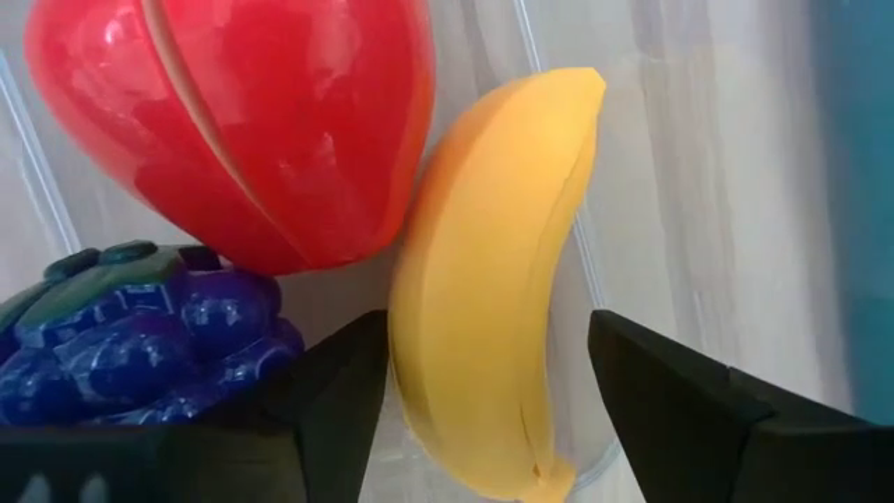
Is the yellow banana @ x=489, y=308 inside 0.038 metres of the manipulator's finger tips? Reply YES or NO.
YES.
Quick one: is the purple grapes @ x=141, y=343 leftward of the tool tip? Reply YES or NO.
YES.
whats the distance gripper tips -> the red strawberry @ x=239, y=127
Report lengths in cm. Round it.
Estimated at 7 centimetres.
